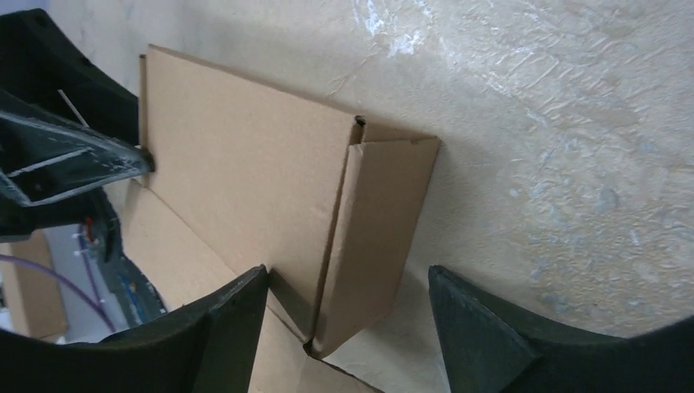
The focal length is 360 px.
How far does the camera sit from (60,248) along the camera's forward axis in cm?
71.8

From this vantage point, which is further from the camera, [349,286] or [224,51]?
[224,51]

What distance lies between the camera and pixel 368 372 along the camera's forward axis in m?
0.20

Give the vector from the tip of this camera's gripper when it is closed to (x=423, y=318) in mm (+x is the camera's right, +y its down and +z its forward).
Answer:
(35, 29, 19)

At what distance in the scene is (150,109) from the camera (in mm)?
218

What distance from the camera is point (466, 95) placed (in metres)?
0.14

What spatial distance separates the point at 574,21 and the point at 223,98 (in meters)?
0.14

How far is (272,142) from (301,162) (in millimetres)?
19

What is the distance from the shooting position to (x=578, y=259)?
121 millimetres

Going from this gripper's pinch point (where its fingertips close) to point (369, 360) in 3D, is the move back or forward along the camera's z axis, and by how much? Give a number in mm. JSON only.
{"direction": "forward", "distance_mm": 45}

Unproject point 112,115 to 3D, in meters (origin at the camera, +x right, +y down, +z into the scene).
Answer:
(-0.175, -0.063, 0.256)

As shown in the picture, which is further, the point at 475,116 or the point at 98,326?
the point at 98,326

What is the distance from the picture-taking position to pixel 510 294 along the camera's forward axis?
13.8 cm

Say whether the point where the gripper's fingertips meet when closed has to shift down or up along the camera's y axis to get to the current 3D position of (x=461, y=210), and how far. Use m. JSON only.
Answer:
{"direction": "up", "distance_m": 0.022}

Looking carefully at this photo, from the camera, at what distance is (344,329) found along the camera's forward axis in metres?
0.14

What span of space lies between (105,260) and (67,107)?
313 mm

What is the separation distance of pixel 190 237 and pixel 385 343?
0.397 ft

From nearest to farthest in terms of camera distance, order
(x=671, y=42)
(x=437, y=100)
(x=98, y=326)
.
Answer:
(x=671, y=42), (x=437, y=100), (x=98, y=326)

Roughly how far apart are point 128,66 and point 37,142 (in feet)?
0.63

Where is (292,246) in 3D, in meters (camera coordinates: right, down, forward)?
(-0.024, 0.017, 0.139)

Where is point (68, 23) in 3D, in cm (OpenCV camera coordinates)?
(-39.7, -24.8, 48.9)

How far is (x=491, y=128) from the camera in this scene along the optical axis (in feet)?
0.44

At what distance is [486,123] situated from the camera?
135 millimetres

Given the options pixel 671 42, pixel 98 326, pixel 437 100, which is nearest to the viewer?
pixel 671 42

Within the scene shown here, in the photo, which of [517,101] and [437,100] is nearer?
[517,101]

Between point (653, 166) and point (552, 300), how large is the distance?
5.5cm

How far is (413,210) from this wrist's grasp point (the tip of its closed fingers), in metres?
0.04
